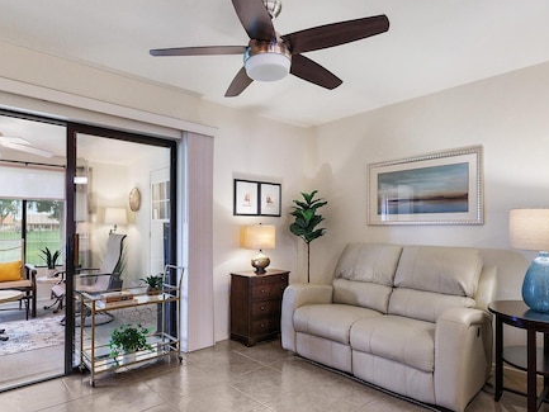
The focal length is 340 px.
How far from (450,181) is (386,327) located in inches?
65.1

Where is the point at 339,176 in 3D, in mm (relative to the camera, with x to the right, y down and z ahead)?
(816, -359, 4366)

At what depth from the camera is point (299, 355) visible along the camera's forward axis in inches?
123

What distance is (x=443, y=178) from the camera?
342 cm

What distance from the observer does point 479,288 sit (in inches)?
113

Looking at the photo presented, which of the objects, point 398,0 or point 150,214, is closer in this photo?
point 398,0

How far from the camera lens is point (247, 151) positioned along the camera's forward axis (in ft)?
13.2

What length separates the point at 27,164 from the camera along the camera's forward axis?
17.0 feet

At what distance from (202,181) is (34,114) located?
1.52 m

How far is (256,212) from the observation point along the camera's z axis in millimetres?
4051

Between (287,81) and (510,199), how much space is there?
2.24 meters

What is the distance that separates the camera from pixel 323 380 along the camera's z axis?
274cm

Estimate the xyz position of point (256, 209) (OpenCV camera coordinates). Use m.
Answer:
(-0.22, 0.06, 4.06)

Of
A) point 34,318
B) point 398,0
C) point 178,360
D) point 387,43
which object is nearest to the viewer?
point 398,0

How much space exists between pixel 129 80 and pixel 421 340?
3243mm

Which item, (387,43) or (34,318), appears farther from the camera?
(34,318)

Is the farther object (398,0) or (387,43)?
(387,43)

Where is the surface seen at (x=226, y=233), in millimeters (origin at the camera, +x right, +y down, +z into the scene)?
(-551, 324, 3766)

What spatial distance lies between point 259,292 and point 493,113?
110 inches

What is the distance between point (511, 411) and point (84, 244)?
3619mm

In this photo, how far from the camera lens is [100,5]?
2.12 meters

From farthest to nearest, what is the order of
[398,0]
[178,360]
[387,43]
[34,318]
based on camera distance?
1. [34,318]
2. [178,360]
3. [387,43]
4. [398,0]

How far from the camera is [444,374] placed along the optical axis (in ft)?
7.24
